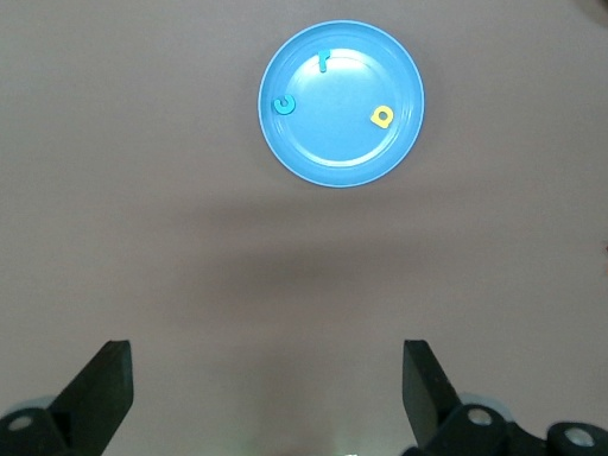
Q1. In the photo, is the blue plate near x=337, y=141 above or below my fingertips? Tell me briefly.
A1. In the photo, the blue plate near x=337, y=141 is above the fingertips.

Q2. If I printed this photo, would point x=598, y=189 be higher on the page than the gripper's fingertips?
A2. Yes.

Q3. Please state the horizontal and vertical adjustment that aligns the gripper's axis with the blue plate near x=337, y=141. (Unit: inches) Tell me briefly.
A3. It's 2.3 in to the right and 2.7 in up.

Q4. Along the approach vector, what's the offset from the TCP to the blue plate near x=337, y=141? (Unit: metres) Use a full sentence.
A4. The forward distance from the fingertips along the tool axis to the blue plate near x=337, y=141 is 0.419 m.

